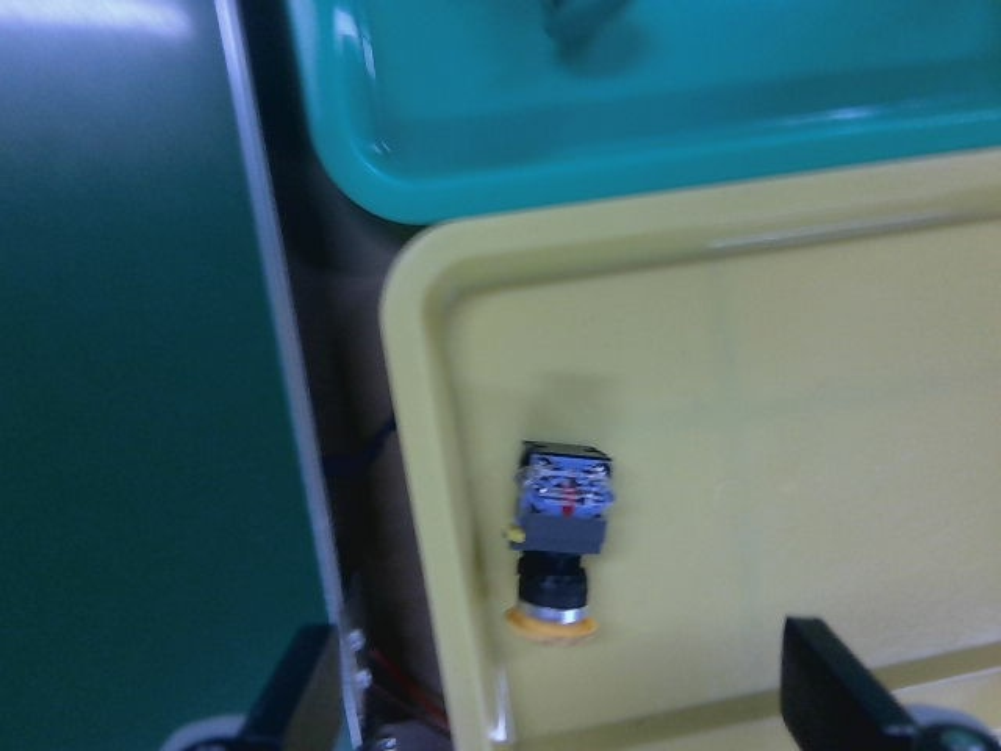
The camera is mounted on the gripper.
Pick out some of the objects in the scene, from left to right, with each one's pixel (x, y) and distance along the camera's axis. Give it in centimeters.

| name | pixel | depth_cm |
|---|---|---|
| teal plastic tray | [423, 111] | 28.6 |
| beige plastic tray | [792, 385] | 31.6 |

